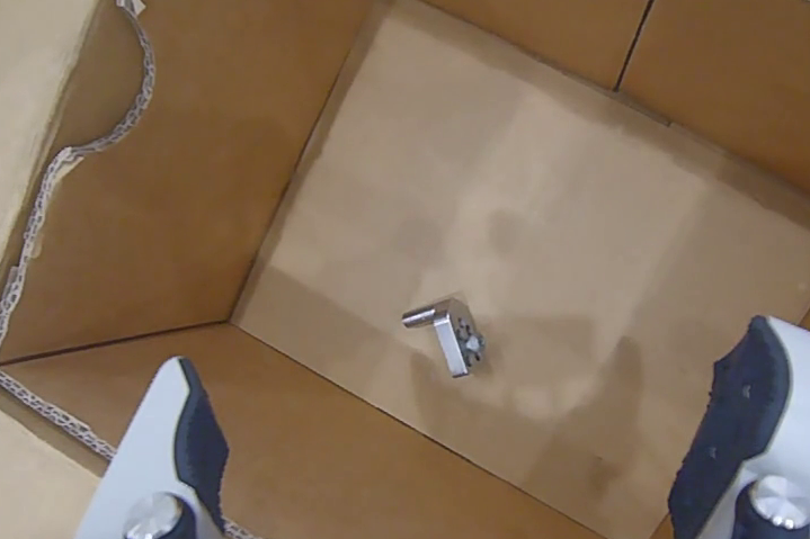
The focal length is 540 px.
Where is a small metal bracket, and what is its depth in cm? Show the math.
Pixel: (459, 339)
Edge pixels: (426, 306), (479, 361)
Apparent size = √((479 - 426)² + (361 - 306)²) = 76 px
True size ≈ 4.2 cm
Depth = focal length · true size / apparent size = 540 · 4.2 / 76 = 29.8 cm
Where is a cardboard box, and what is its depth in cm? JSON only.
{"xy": [329, 153], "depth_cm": 30.4}
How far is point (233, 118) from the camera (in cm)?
23.6
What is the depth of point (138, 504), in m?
0.083
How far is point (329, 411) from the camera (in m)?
0.288
